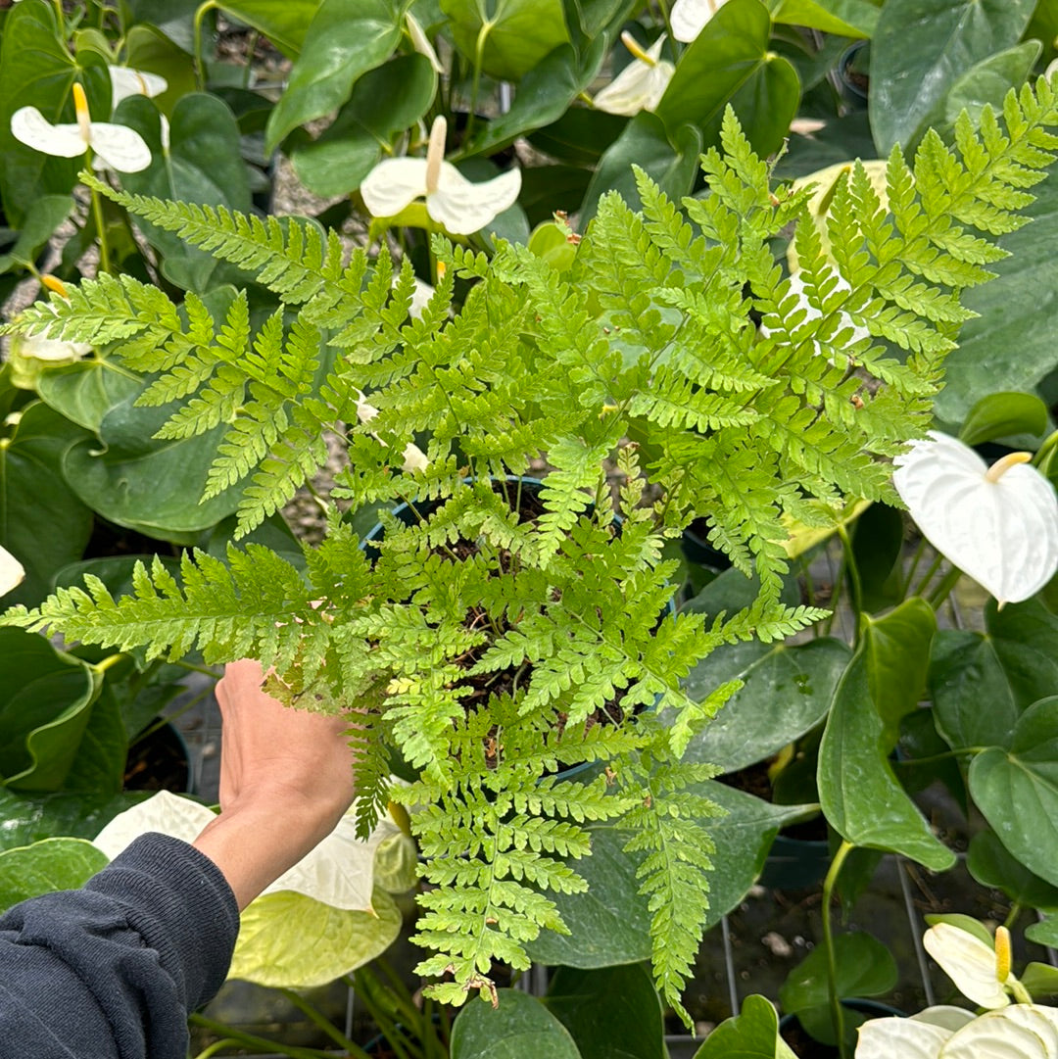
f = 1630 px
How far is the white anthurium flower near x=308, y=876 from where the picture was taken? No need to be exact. 93 cm.
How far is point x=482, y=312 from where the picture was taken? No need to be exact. 76 cm.
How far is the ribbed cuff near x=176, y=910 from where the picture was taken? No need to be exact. 78 cm.
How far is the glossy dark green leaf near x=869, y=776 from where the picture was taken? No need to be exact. 97 cm.
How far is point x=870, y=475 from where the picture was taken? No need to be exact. 74 cm.
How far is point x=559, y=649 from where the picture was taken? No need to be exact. 75 cm.
